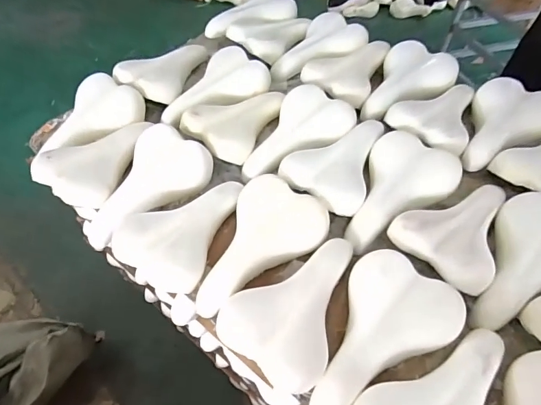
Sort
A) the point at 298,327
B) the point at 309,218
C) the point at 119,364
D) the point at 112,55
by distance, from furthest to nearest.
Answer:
the point at 112,55
the point at 119,364
the point at 309,218
the point at 298,327

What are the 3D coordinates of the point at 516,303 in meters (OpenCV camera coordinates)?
(0.356, 0.147, 0.625)

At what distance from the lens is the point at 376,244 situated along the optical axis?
0.70 metres

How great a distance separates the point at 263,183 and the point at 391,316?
0.30 m

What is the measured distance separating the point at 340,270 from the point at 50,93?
200.7 cm

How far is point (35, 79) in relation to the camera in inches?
84.06

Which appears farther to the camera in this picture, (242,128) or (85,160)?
(242,128)

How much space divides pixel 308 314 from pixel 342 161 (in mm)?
295

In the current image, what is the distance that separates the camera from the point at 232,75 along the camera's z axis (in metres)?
0.89

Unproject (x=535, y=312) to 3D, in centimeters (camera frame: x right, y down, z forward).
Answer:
(36.9, 15.5, 60.6)

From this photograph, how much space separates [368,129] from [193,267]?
425 mm

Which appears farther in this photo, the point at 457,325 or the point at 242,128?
the point at 242,128

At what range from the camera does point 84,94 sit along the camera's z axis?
32.43 inches

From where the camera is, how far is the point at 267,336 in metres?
0.55

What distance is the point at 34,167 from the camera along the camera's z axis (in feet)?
2.30

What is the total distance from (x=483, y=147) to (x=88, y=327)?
3.962ft

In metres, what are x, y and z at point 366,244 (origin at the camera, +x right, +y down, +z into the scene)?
(0.157, 0.070, 0.692)

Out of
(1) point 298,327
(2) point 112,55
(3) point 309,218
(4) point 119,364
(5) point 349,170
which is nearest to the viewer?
(1) point 298,327

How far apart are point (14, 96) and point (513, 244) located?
230.4 centimetres

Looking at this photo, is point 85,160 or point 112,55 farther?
point 112,55

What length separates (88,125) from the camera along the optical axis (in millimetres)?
808

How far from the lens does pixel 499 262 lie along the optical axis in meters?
0.66

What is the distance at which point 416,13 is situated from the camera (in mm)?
2525
